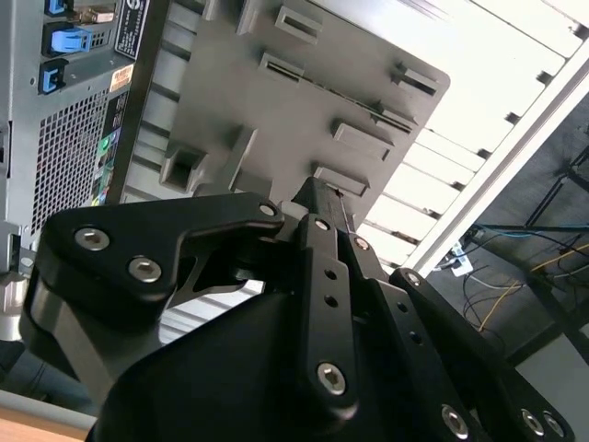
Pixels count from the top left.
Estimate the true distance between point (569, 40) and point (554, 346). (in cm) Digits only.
170.8
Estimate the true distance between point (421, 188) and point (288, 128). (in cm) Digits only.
15.2
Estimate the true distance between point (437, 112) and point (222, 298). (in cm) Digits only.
33.6
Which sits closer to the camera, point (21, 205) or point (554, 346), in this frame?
point (21, 205)
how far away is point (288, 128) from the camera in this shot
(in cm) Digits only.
34.4
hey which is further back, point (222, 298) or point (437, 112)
point (222, 298)
